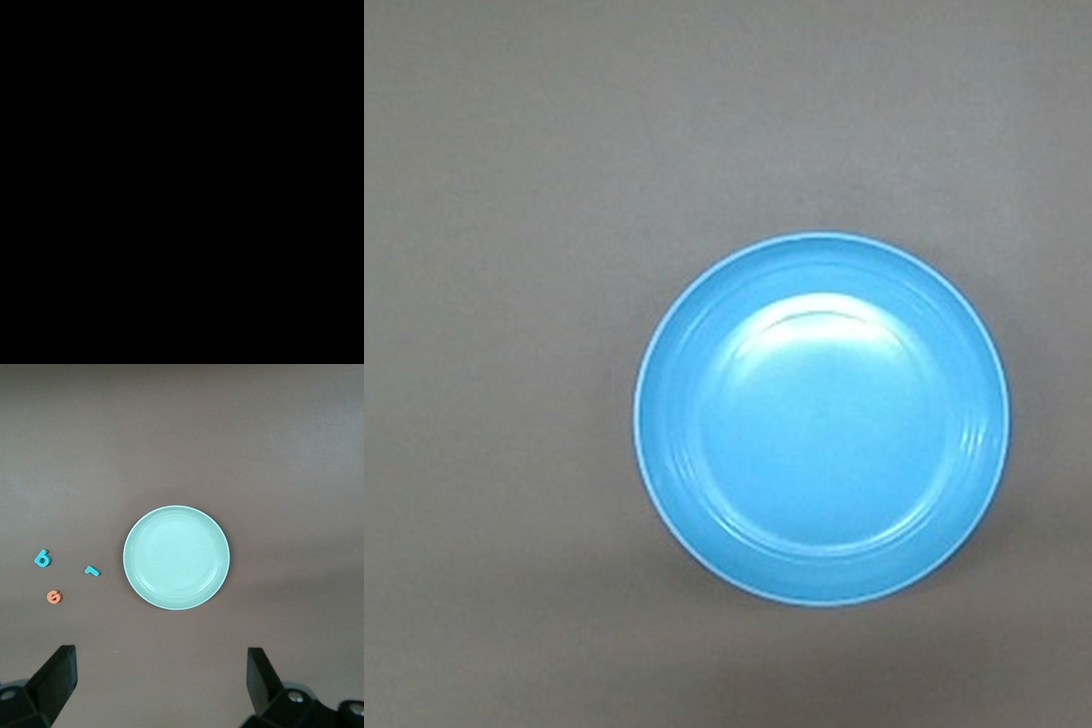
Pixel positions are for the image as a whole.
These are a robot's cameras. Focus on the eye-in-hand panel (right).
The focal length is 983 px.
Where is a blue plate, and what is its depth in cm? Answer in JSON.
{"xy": [825, 420], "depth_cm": 53.4}
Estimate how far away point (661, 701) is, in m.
0.551
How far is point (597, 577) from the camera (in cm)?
54.3
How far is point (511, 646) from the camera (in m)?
0.546
